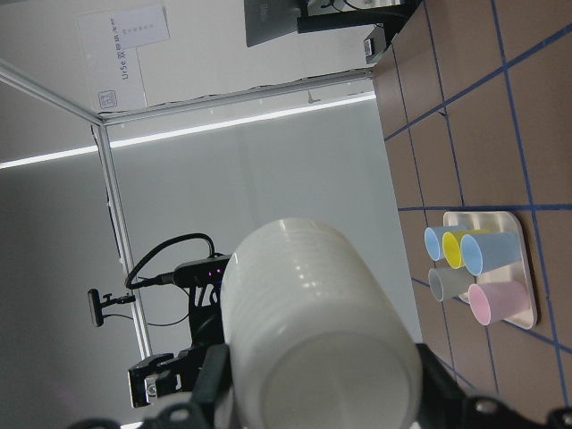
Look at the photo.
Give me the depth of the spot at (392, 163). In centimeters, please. 137 centimeters
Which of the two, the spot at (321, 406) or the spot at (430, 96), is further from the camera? the spot at (430, 96)
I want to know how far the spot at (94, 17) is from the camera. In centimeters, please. 244 centimeters
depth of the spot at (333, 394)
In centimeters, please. 12 centimeters
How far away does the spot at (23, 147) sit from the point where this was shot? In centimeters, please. 239 centimeters
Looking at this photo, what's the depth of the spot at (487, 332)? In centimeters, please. 94 centimeters
